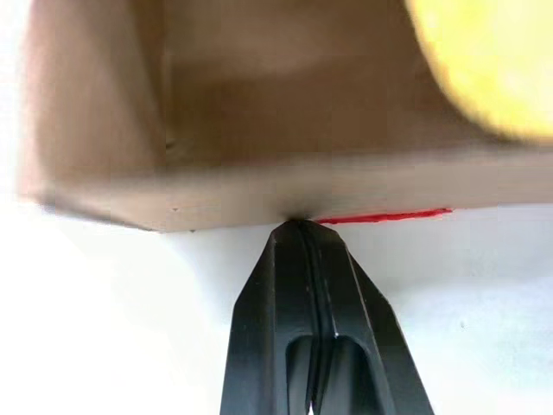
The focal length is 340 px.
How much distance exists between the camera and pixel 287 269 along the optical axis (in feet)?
0.225

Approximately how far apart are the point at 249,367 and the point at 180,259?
0.186 ft

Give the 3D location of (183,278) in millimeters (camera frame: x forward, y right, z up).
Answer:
(103, -28, -21)

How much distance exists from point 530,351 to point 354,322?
70 millimetres

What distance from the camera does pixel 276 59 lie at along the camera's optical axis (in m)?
0.114

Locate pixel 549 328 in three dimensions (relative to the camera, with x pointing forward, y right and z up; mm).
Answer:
(95, 77, -34)

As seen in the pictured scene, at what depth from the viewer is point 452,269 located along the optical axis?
10.0 centimetres

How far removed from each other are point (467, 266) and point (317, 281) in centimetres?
6.0

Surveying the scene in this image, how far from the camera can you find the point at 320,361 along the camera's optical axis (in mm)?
61

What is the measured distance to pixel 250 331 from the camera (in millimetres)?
59

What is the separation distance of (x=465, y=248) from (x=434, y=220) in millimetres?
12

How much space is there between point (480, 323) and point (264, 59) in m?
0.106

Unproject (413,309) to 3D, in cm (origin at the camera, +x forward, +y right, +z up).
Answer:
(9.8, 4.0, -2.9)

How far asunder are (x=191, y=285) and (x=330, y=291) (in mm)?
53

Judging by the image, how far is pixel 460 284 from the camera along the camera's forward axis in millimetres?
99

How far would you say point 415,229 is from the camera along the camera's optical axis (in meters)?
0.102

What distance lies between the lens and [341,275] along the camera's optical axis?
0.221 ft

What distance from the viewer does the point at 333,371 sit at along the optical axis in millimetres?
61
